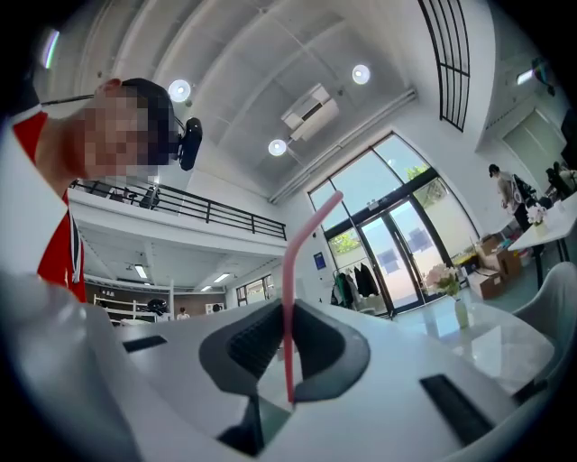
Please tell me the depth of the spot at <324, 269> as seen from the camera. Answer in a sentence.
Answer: Seen from the camera, the spot at <324, 269> lies at a depth of 348.3 cm.
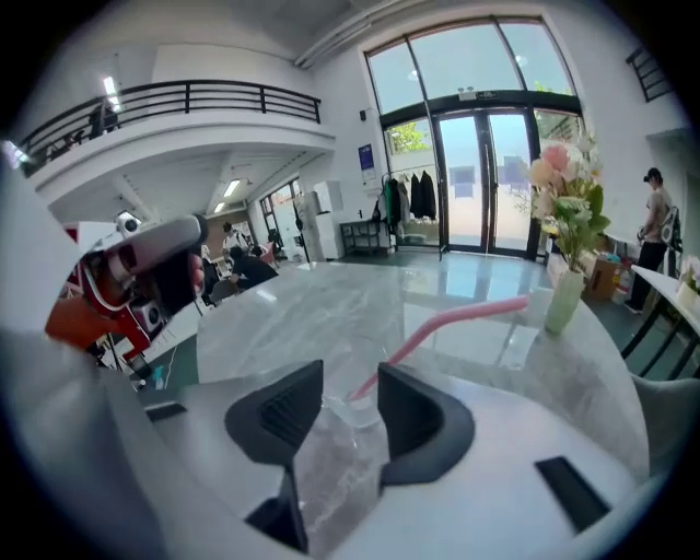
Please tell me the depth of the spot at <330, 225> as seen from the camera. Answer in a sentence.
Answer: Seen from the camera, the spot at <330, 225> lies at a depth of 345.8 cm.
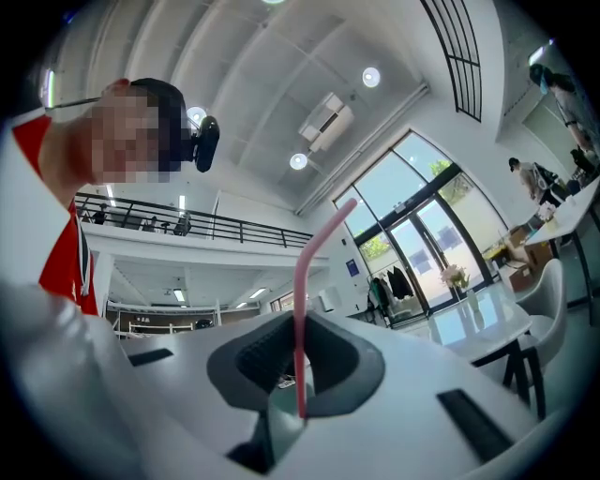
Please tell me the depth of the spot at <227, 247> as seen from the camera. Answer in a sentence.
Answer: Seen from the camera, the spot at <227, 247> lies at a depth of 270.6 cm.
